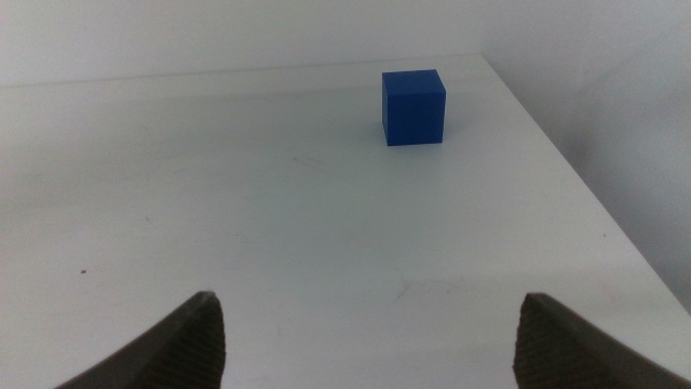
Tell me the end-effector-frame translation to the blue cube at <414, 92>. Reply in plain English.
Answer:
Move 0.053 metres right, 0.011 metres up and 0.327 metres forward.
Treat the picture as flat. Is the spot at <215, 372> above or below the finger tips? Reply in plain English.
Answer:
The spot at <215, 372> appears below the finger tips in the picture.
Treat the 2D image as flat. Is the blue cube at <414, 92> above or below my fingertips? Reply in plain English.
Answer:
The blue cube at <414, 92> appears above the fingertips in the 2D image.
